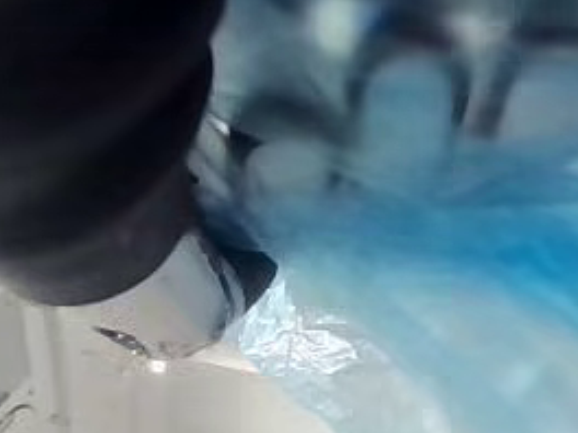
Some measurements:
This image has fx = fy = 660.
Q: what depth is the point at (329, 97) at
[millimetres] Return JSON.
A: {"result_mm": 86}
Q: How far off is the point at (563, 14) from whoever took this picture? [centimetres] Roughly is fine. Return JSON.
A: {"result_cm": 8}
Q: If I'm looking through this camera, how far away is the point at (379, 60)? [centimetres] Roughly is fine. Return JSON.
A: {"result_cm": 8}
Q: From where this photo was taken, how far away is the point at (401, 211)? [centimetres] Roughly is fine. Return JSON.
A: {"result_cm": 10}
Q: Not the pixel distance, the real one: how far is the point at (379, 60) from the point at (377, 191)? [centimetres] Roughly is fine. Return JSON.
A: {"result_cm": 2}
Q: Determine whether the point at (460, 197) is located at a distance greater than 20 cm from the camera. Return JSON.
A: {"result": false}
